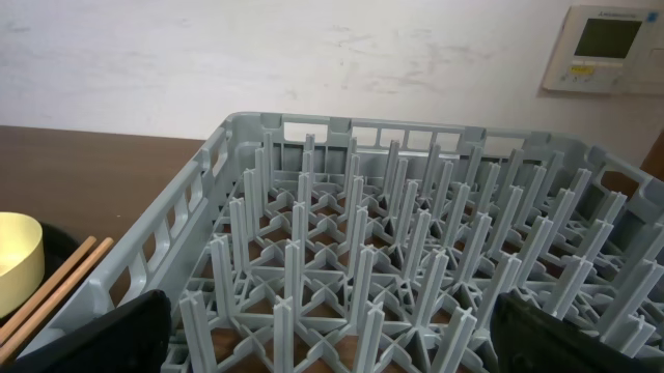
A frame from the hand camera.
Please report the left/right offset of the yellow-green bowl located at (17, 250) from the gripper. Roughly is fine. Answer: For the fingers to line up with the yellow-green bowl located at (17, 250), the hand should shift 30 centimetres left.
By how much should the gripper move forward to bring its tips level with the yellow-green bowl located at (17, 250)? Roughly is fine. Answer: The forward offset of the yellow-green bowl located at (17, 250) from the gripper's fingertips along the gripper's pointing direction is 19 centimetres.
